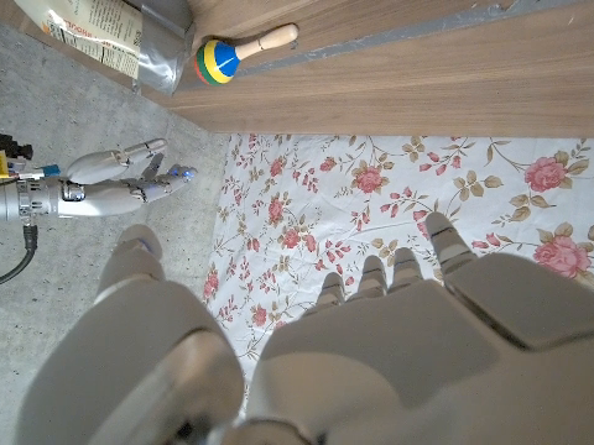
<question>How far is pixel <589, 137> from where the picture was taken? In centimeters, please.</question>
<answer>About 40.8 centimeters.</answer>
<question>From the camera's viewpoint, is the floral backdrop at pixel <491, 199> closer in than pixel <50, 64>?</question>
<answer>Yep.</answer>
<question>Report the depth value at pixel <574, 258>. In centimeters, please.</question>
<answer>About 39.5 centimeters.</answer>
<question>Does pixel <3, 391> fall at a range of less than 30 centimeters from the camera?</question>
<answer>Nope.</answer>
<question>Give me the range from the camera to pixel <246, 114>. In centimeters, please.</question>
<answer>About 70.9 centimeters.</answer>
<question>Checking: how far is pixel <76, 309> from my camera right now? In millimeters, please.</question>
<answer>About 777 millimeters.</answer>
